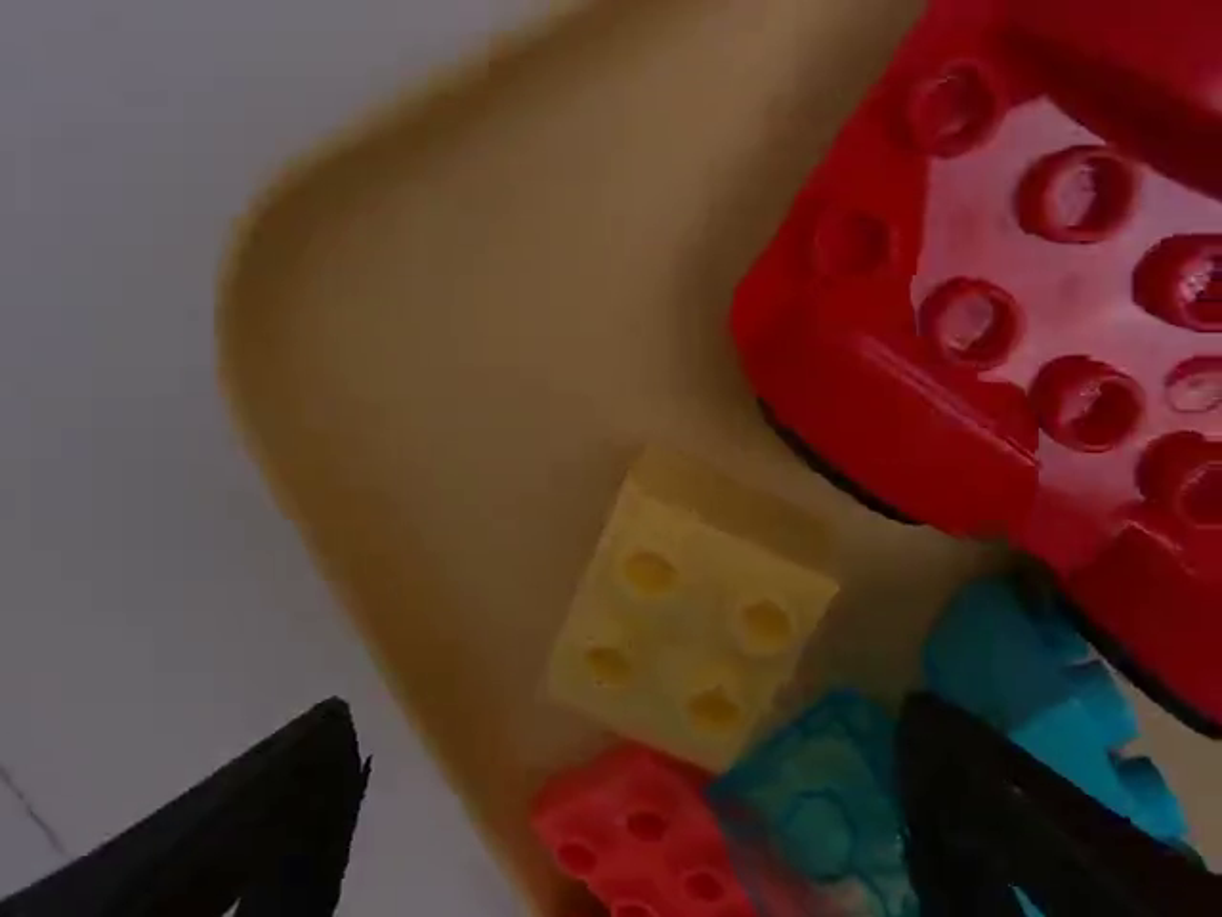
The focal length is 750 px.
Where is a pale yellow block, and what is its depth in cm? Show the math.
Pixel: (676, 612)
Endpoints: (637, 739), (752, 489)
Span in pixels = √((752 − 637)² + (739 − 489)²) = 275 px
Physical span ≈ 4.4 cm
Distance = focal length × physical span / span in pixels = 750 × 4.4 / 275 = 12.0 cm
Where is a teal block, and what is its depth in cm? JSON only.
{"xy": [820, 801], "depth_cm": 12.2}
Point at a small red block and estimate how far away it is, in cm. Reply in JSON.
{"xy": [638, 831], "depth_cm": 13.3}
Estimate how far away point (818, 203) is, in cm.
8.5
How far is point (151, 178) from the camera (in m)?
0.127
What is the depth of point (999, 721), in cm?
9.1
